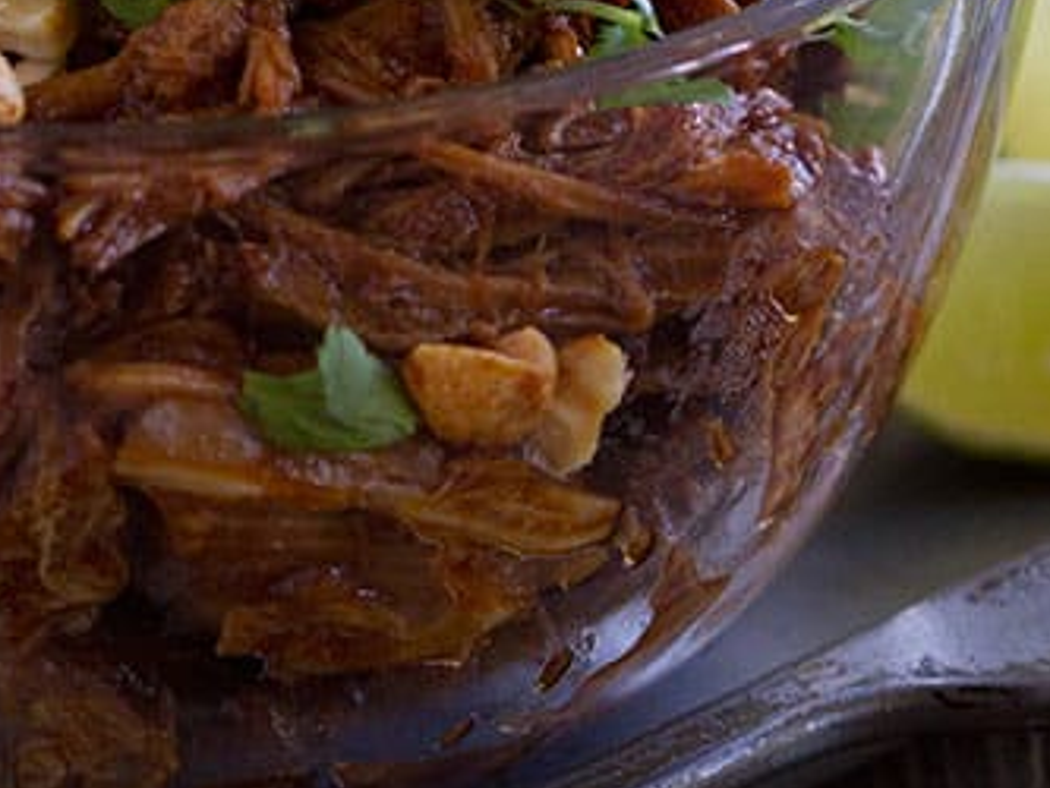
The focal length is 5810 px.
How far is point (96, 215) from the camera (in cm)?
40.8
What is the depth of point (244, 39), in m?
0.424
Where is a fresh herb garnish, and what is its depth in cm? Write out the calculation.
Location: (332, 401)
Edge pixels: (241, 401), (411, 401)
Apparent size = 411 - 241 = 170 px
True size ~ 1.2 cm
Depth = focal length * true size / apparent size = 5810 * 1.2 / 170 = 41.0 cm
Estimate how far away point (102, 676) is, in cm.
42.3
